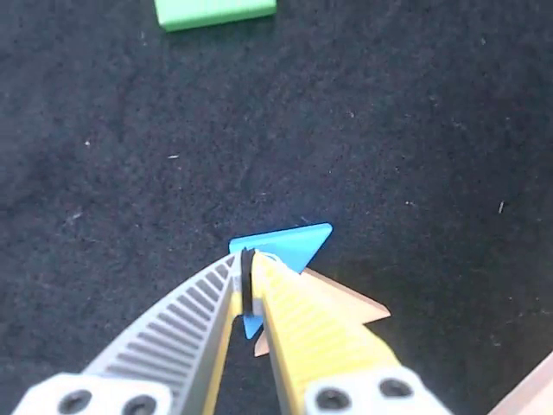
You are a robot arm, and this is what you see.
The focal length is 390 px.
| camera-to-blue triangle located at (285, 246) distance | 13.2 centimeters |
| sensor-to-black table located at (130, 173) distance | 13.1 centimeters |
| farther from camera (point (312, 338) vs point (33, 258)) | point (33, 258) |
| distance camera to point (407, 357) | 14.5 centimeters |
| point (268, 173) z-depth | 13.3 centimeters |
